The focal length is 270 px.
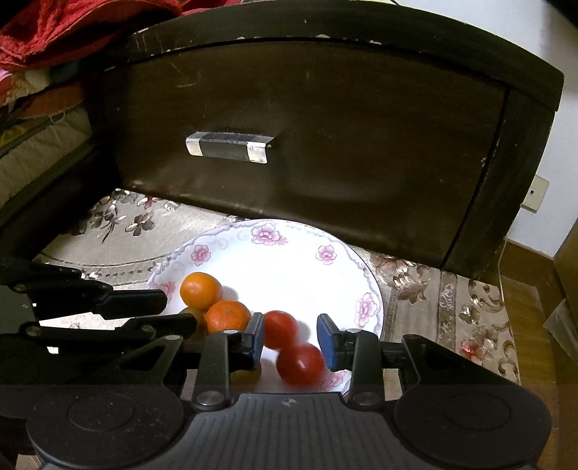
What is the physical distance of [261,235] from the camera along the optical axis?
0.818 feet

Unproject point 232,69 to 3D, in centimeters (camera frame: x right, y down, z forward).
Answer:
(-5.1, -16.1, 18.8)

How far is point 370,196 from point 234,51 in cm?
17.6

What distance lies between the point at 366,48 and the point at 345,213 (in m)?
0.149

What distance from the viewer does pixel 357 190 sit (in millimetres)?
226

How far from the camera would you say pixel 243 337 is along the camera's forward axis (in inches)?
4.15

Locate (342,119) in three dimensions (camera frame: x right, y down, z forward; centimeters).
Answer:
(4.0, -10.7, 18.9)

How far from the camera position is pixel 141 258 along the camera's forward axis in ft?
0.853

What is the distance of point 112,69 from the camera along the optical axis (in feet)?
0.701

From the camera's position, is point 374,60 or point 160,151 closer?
point 374,60

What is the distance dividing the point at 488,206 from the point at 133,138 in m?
0.401

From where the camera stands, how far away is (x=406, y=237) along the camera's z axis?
0.775 feet

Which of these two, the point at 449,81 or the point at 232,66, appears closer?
the point at 449,81

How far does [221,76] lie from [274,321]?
0.211 metres

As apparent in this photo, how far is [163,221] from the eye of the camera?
0.299 meters

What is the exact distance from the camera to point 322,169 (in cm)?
22.7

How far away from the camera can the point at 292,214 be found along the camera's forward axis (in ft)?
0.895

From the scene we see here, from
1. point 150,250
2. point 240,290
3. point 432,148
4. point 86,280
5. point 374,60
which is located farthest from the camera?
point 150,250

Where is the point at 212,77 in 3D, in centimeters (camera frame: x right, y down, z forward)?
(-7.2, -16.2, 19.8)

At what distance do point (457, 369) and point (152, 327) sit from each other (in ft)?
0.451

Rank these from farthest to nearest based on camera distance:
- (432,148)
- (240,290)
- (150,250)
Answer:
(150,250), (240,290), (432,148)

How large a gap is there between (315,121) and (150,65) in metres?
0.193

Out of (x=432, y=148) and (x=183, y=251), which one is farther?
(x=183, y=251)
